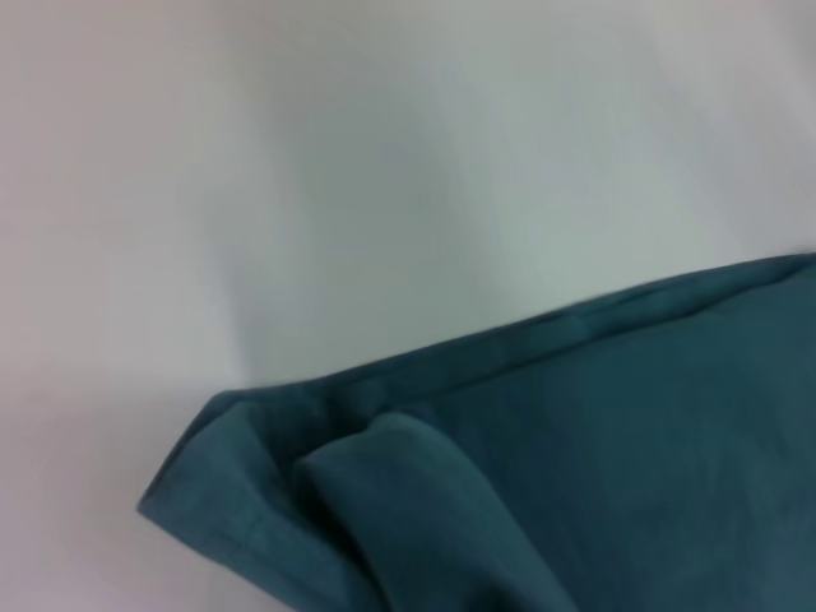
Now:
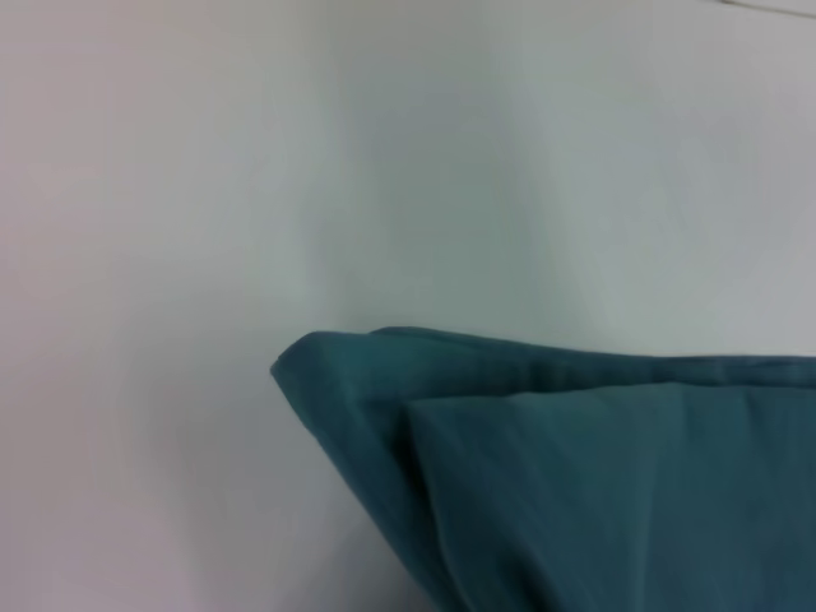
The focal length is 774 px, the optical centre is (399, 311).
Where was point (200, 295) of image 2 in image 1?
out of view
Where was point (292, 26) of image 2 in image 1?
out of view
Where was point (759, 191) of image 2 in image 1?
[563, 106]
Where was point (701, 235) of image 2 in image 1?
[497, 166]
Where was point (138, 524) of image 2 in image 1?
out of view
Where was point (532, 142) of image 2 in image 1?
[277, 87]
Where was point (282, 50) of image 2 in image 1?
out of view
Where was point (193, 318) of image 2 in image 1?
out of view
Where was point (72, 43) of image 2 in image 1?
out of view
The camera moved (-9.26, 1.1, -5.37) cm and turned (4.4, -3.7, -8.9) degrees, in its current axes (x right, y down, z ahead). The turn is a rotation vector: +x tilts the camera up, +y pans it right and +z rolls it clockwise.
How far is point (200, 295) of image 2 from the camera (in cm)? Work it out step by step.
Match in image 1: out of view, so can't triangulate
Depth ≈ 32.5 cm
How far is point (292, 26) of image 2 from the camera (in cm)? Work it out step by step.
Match in image 1: out of view, so can't triangulate
Depth ≈ 39.2 cm
